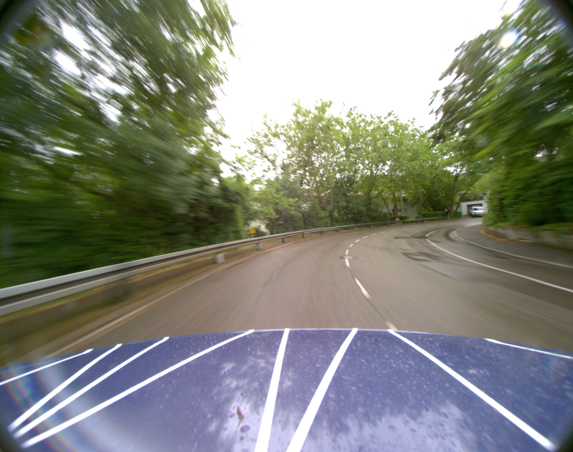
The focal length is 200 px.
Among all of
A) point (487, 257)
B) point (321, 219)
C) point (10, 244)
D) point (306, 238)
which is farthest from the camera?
point (321, 219)

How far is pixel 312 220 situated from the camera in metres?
25.8

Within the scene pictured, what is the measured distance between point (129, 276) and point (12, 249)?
2887 mm

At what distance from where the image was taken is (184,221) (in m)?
9.91

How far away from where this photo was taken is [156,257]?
8.40 m

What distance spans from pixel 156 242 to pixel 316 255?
24.3 feet

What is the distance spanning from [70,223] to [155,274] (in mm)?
2951

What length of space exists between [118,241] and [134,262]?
0.99m

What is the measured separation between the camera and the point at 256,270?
748 cm

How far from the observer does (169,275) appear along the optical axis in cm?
710

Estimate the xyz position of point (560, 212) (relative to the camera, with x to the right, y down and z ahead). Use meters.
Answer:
(11.57, -0.65, 8.54)

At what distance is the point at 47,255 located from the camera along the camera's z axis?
18.2 ft

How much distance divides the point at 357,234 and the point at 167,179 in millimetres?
20079

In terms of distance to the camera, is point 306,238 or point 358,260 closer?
point 358,260

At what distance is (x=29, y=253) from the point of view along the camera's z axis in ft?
15.6

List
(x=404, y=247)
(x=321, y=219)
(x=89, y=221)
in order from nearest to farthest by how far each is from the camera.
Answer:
1. (x=89, y=221)
2. (x=404, y=247)
3. (x=321, y=219)

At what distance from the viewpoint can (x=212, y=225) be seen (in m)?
12.4

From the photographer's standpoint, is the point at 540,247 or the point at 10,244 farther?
the point at 540,247

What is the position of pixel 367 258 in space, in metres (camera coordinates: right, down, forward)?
(3.60, 1.37, 9.12)

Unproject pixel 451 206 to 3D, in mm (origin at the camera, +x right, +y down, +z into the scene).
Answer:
(37349, -4898, 45834)

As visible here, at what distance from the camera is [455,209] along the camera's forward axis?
45.4 metres

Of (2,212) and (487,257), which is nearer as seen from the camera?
(2,212)

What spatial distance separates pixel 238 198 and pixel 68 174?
674 cm
